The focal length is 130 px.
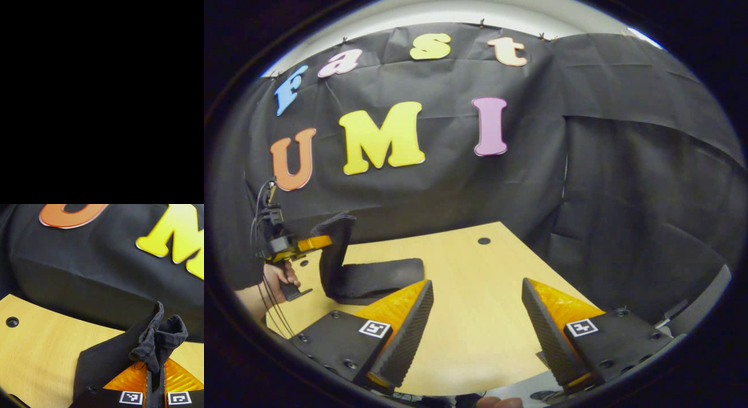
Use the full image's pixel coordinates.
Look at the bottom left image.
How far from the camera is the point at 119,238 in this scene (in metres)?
0.363

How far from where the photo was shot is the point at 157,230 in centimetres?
32.6

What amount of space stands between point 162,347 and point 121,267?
35.1cm

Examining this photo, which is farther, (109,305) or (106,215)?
(109,305)

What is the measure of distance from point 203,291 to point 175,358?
0.338 m

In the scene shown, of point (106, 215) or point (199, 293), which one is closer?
point (106, 215)

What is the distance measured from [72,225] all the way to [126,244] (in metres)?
0.218

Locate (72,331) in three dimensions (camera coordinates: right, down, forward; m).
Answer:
(-0.112, 0.097, 0.442)

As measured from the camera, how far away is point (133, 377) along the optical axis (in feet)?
0.308

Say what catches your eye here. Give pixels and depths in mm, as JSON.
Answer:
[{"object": "small black-and-white square markers", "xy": [131, 398], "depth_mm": 61}]

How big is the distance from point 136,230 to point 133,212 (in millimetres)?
82

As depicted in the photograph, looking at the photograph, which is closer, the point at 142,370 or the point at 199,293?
the point at 142,370

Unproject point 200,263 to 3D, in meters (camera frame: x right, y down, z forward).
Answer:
(0.343, -0.191, 0.341)

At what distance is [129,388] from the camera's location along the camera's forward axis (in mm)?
79

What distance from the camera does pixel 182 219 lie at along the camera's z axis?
28.3 centimetres

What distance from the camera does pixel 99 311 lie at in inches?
19.90

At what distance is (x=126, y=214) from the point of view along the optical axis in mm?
321

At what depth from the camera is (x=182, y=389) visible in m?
0.060
